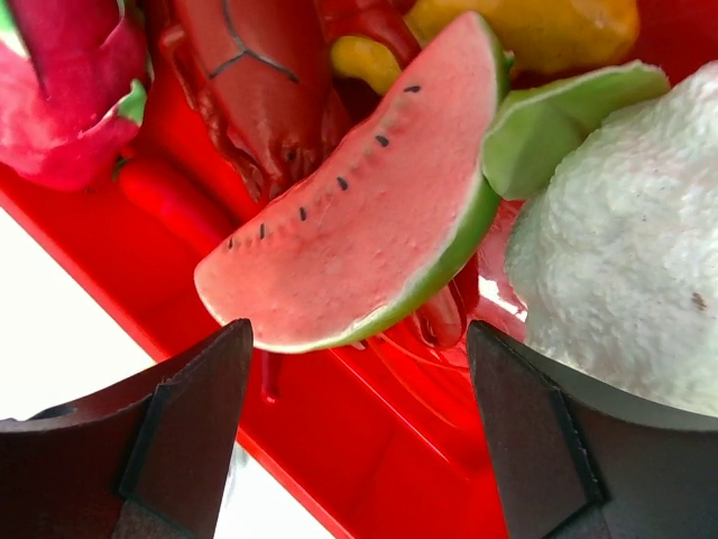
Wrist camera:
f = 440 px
Question: whats the distance gripper tips -> the white cauliflower near (628,247)
A) 16.9 cm
B) 8.3 cm
C) 34.4 cm
D) 4.1 cm
Answer: B)

Question: whats the distance gripper tips -> the watermelon wedge near (359,236)
A) 1.7 cm
B) 0.5 cm
C) 3.2 cm
D) 0.9 cm
Answer: C)

Question: whats the distance gripper tips -> the pink dragon fruit near (56,90)
A) 16.3 cm
B) 136.9 cm
C) 33.1 cm
D) 67.4 cm
Answer: A)

Question: whats the distance gripper tips -> the red crayfish near (264,79)
A) 4.5 cm
B) 9.7 cm
Answer: B)

